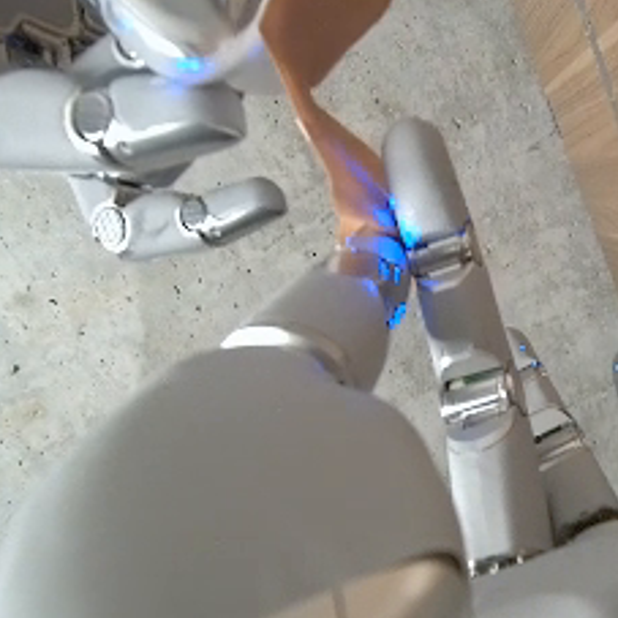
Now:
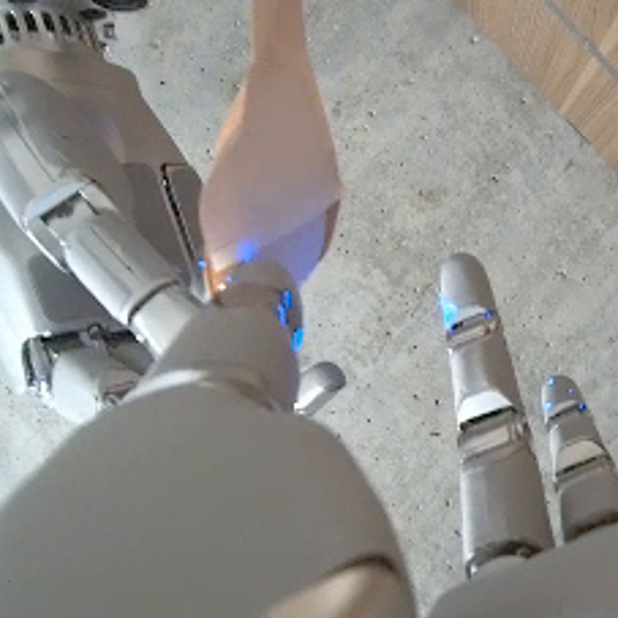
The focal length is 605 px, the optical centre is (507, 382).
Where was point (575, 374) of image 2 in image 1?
hidden
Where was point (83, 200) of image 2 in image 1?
moved
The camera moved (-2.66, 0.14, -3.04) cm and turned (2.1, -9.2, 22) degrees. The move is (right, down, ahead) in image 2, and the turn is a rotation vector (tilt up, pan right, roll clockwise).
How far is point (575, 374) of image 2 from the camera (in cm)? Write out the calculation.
Match in image 1: hidden, so can't triangulate
Depth by eye ≈ 82.7 cm
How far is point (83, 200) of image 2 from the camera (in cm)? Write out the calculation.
Match in image 1: it moved, so can't triangulate
Depth by eye ≈ 17.4 cm
